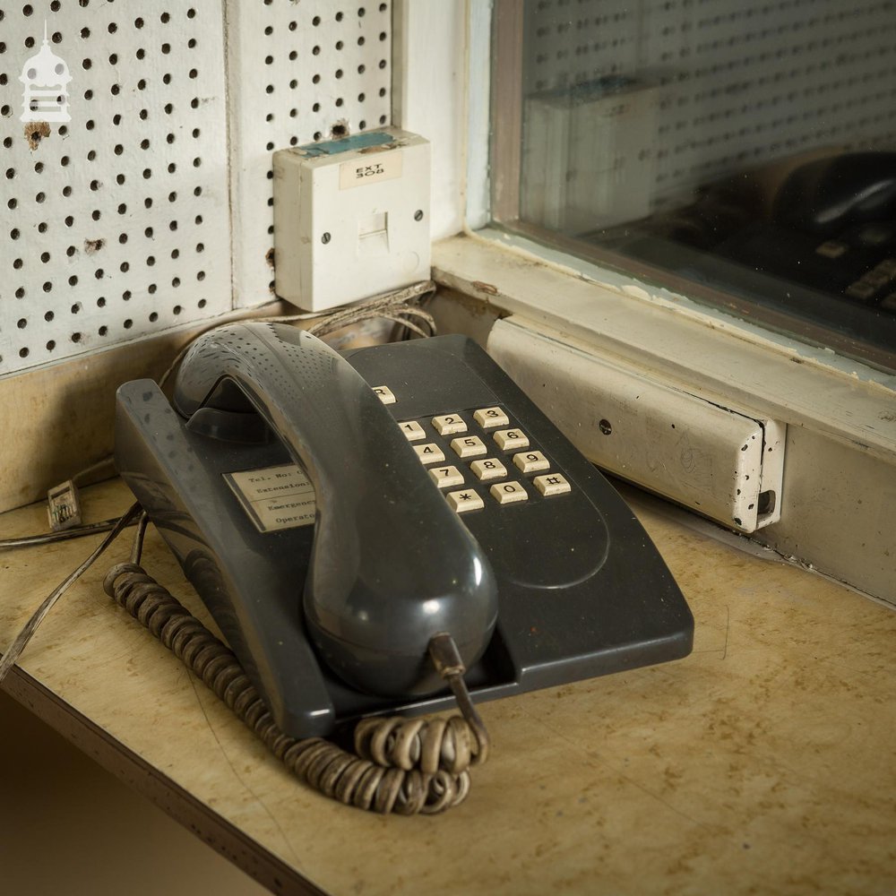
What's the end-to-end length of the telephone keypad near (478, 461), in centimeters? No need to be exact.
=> 9cm
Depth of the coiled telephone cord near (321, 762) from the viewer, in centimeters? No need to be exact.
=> 65cm
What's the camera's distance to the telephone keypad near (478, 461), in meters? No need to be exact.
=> 0.76m
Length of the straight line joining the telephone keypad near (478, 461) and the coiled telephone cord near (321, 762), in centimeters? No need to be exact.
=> 16cm
